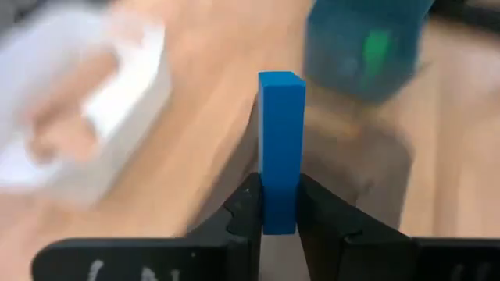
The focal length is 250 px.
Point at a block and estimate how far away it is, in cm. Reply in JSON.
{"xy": [281, 133], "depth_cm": 8.4}
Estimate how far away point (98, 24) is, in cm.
28.7
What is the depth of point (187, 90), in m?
0.330
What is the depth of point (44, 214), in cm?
24.1
